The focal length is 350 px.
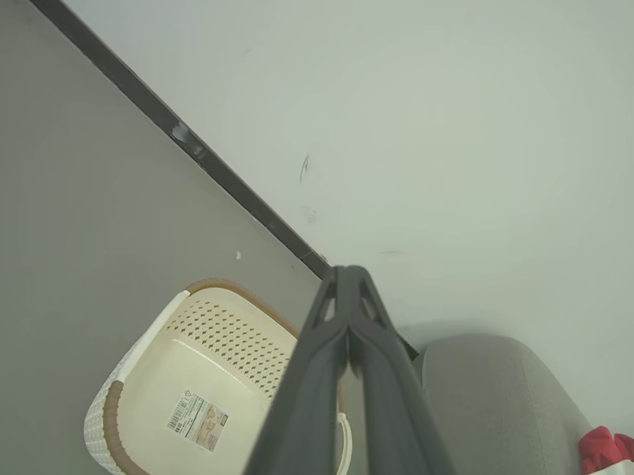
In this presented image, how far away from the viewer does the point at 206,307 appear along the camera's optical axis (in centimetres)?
48.0

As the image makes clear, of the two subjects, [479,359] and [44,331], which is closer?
[44,331]

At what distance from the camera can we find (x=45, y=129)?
1.680 feet

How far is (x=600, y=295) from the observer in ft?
2.113

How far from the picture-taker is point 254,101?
23.31 inches

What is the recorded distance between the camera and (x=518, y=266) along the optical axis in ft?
2.157

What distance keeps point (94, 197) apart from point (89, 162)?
59 mm

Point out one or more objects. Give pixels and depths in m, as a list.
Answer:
- red clothing (610, 451): 0.513 m

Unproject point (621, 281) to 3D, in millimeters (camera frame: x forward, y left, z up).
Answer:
(611, -597, -89)

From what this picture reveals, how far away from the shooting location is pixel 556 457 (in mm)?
510

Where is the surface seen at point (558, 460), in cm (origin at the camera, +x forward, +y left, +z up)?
(50.5, -38.3, -35.7)

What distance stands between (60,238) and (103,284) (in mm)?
79

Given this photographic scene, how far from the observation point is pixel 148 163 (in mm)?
617

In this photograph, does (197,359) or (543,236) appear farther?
(543,236)

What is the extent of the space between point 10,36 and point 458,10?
0.651 metres

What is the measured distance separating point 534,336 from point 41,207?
95.3cm

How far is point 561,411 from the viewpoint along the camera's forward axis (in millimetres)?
579

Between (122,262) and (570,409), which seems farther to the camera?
(570,409)
